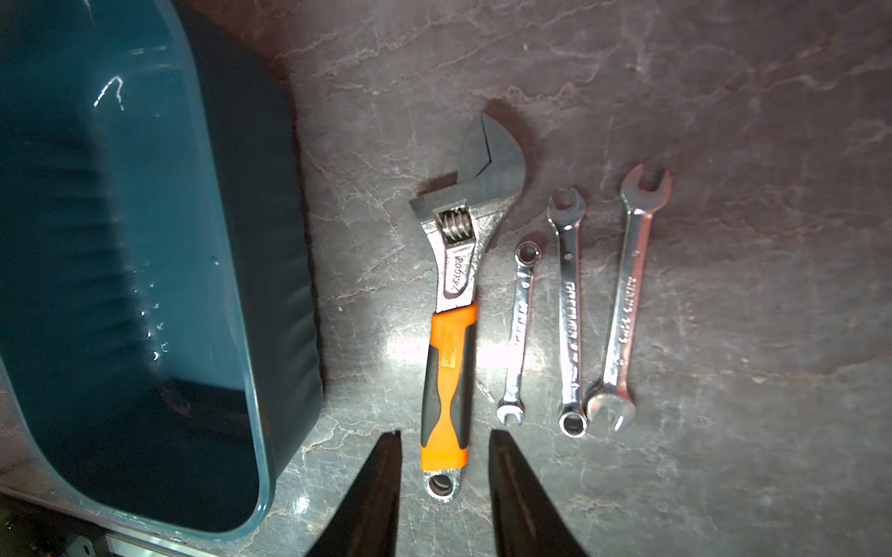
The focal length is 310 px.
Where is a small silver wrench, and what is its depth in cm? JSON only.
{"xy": [611, 397], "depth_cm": 16.1}
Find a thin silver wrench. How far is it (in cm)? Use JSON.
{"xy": [565, 219], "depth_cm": 14.9}
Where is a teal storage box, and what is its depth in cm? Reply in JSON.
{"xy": [159, 354], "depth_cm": 22.4}
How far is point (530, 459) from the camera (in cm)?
18.2
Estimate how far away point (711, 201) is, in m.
0.13
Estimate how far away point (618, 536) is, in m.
0.18
